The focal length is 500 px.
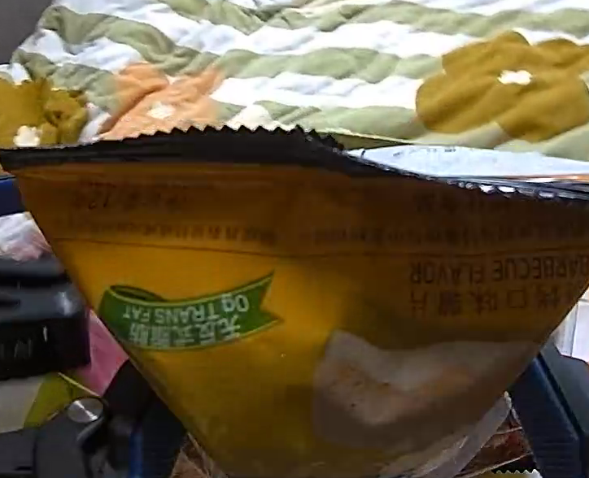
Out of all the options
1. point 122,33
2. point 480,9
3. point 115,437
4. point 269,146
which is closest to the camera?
point 269,146

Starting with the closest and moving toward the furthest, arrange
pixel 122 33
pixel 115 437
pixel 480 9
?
pixel 115 437, pixel 480 9, pixel 122 33

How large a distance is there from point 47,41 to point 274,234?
3.184 feet

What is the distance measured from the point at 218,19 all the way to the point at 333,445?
0.878 metres

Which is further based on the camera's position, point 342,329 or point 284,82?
point 284,82

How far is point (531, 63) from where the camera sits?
583mm

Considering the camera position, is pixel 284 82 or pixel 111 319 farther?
pixel 284 82

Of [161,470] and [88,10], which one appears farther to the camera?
[88,10]

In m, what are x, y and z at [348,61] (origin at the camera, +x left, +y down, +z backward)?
(-0.076, -0.258, -0.695)

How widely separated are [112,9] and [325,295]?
94.1cm

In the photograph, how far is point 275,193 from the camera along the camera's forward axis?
0.217ft

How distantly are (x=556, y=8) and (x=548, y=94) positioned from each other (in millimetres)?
209

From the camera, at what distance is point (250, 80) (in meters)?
0.748

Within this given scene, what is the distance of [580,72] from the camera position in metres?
0.549

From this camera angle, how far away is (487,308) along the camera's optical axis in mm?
72

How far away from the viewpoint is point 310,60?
721 mm

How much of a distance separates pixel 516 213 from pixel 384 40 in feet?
2.310

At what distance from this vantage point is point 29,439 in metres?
0.081

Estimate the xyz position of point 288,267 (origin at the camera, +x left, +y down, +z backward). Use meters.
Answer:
(0.001, 0.004, -0.070)

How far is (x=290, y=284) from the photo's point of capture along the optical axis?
71 mm

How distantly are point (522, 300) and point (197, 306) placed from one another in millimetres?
49

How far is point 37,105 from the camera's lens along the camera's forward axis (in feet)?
2.503

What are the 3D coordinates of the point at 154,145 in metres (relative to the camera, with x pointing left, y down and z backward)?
(0.018, -0.012, -0.062)
